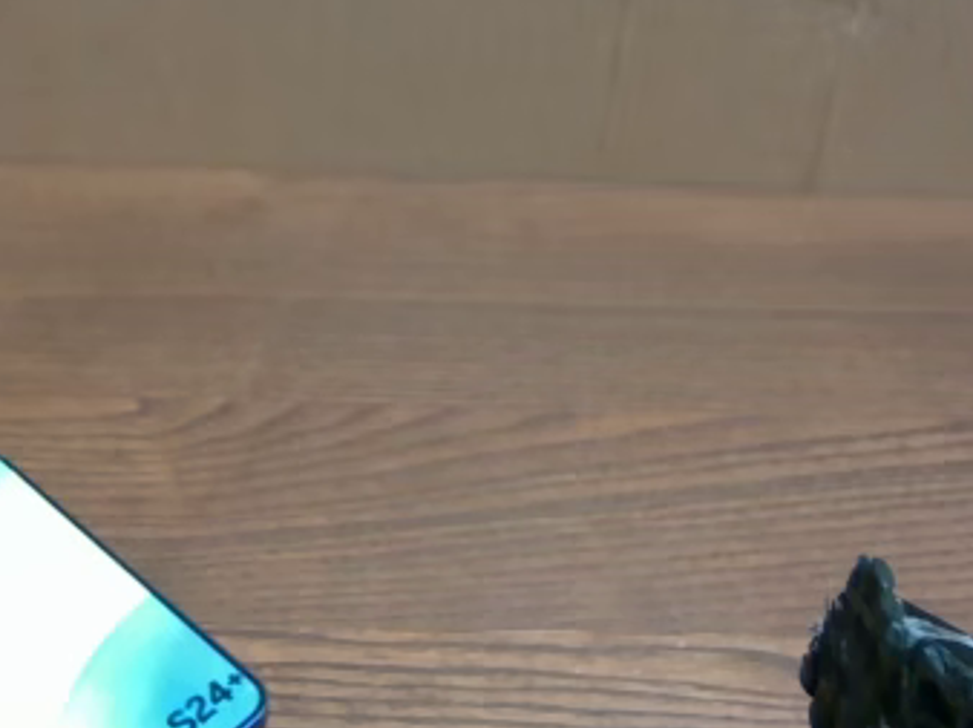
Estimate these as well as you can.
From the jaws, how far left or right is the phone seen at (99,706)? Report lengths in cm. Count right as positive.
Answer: -8.2
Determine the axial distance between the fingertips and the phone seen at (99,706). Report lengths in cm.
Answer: 11.3
